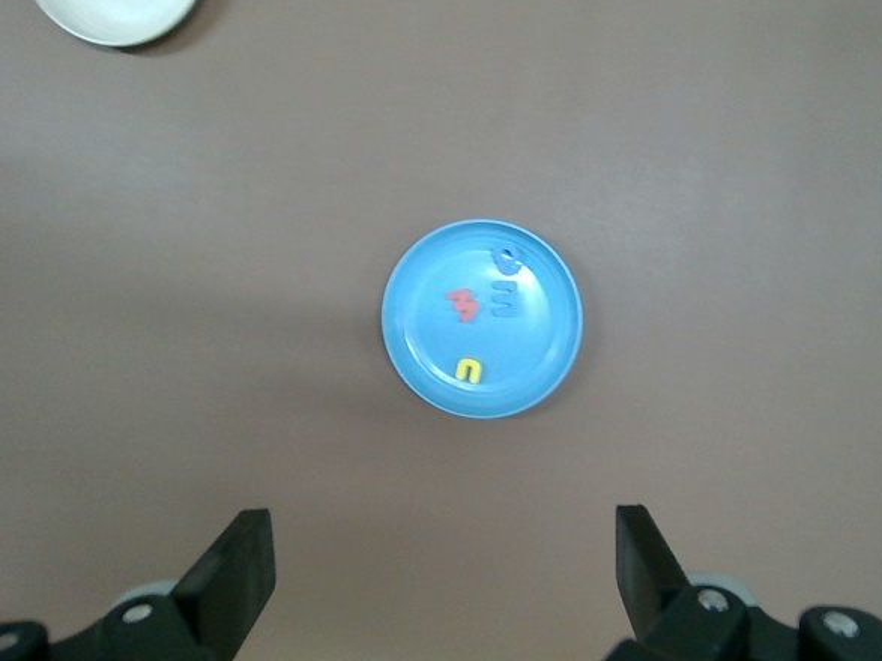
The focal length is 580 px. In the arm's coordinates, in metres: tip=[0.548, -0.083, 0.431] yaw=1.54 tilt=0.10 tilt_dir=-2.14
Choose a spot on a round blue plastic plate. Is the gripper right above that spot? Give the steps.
Round blue plastic plate: pixel (483, 322)
Where the gripper would land: (507, 334)
Offset right in the picture ≈ -0.024 m
Offset up in the picture ≈ 0.012 m
Picture right, in the arm's axes = (cos(yaw), sin(yaw)) = (cos(1.54), sin(1.54)) = (0.031, 1.000)
Picture up, in the arm's axes = (-sin(yaw), cos(yaw)) = (-1.000, 0.031)
Move = offset right × picture right + offset up × picture up = -0.024 × (0.031, 1.000) + 0.012 × (-1.000, 0.031) = (-0.013, -0.024) m
Goal = tip + move = (0.548, -0.083) + (-0.013, -0.024) = (0.535, -0.107) m
Length of the move = √((-0.013)² + (-0.024)²) = 0.027 m
Lined up (within 0.02 m)? 0.027 ≥ 0.02, so no
